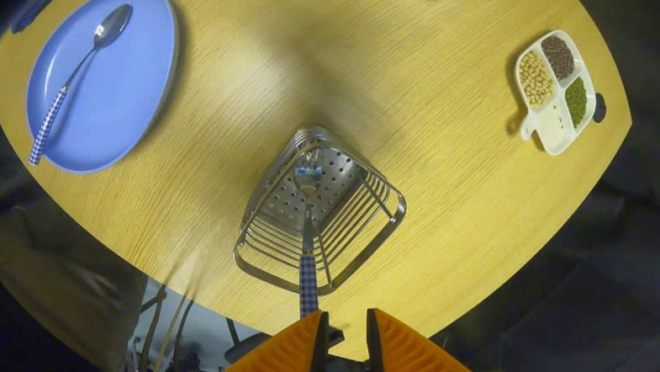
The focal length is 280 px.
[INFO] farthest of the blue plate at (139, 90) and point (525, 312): point (525, 312)
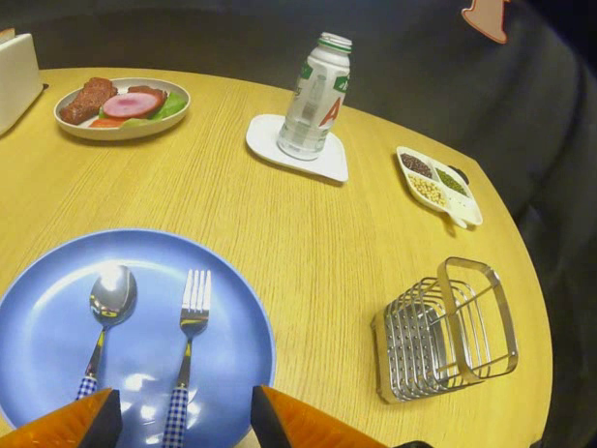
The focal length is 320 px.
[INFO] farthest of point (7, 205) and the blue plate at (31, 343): point (7, 205)
